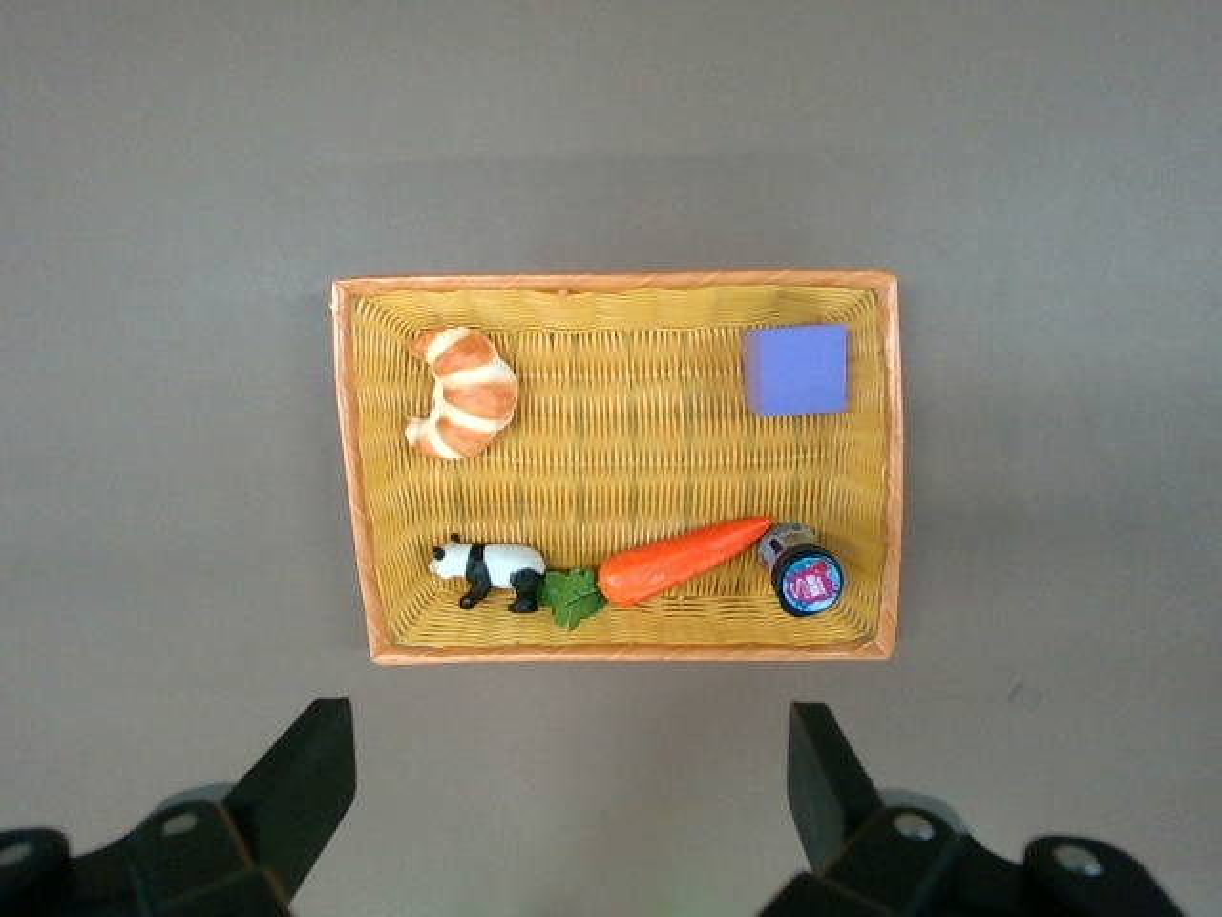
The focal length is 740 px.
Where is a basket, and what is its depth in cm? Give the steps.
Position in the image: (634, 444)
Edge pixels: (348, 472), (900, 464)
Size in the image = sqrt((900 - 348)**2 + (472 - 464)**2) = 552 px
Actual size ~ 39.5 cm
Depth = focal length * actual size / size in the image = 740 * 39.5 / 552 = 53.0 cm
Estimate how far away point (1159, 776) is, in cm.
63.6
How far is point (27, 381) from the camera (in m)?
0.585
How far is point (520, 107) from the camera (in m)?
0.552
